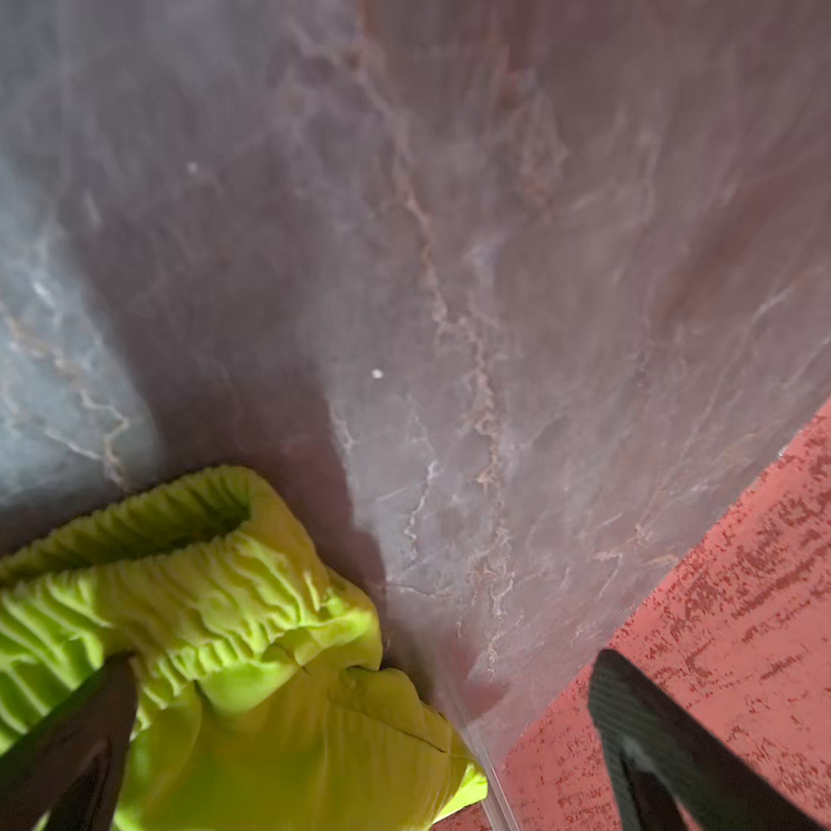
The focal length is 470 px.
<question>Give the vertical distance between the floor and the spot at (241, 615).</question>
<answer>0.8 inches.</answer>
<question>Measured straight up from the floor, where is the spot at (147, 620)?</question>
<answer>0.7 inches.</answer>
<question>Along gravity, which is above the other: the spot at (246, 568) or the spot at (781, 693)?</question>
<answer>The spot at (781, 693).</answer>
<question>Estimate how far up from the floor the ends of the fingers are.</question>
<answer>1.6 inches.</answer>
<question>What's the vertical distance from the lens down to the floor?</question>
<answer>2.7 inches.</answer>
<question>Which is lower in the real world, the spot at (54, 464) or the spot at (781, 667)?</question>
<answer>The spot at (54, 464).</answer>
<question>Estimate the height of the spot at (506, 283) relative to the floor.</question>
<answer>0.0 inches.</answer>
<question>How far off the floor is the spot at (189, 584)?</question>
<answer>0.6 inches.</answer>
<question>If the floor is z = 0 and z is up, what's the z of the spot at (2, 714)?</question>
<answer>0.7 inches.</answer>
